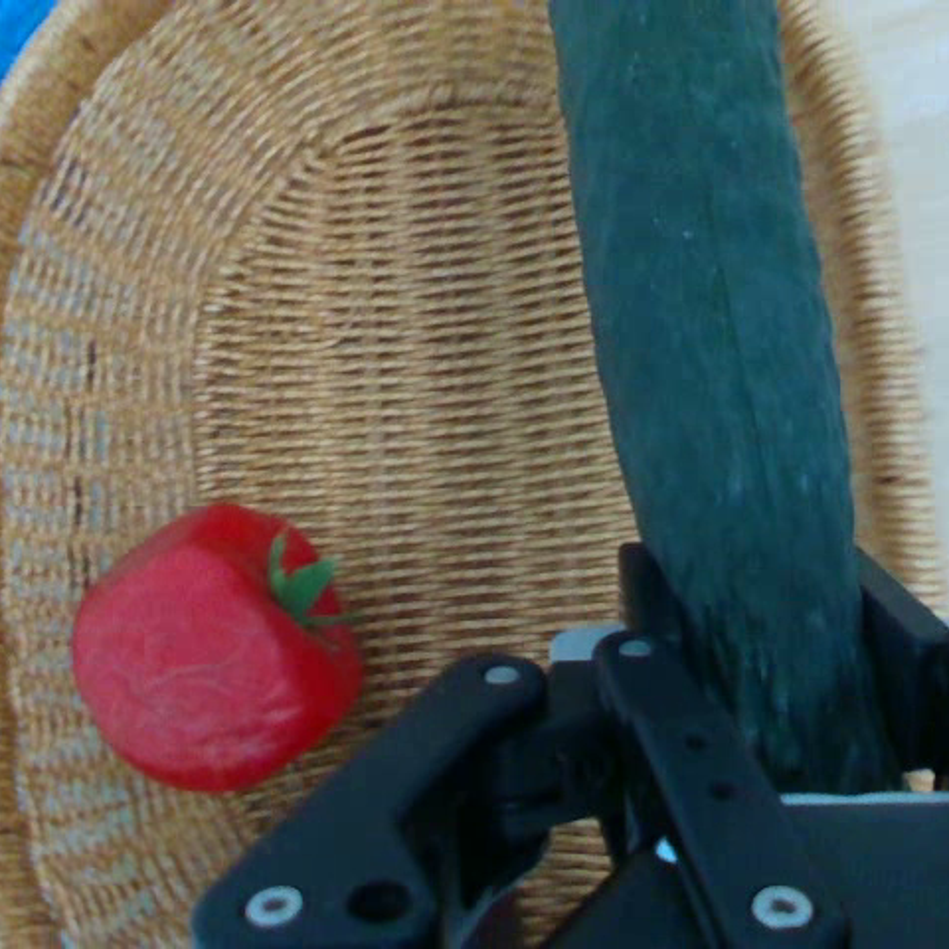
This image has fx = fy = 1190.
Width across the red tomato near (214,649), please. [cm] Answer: I'd estimate 7.3 centimeters.
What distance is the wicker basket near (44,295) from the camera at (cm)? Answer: The camera is 36.8 centimeters from the wicker basket near (44,295).
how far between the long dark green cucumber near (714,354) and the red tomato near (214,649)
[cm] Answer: They're about 19.2 centimeters apart.
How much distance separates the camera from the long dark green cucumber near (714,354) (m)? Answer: Maybe 0.159 meters.
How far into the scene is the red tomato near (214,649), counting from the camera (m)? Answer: The red tomato near (214,649) sits about 0.306 meters away.
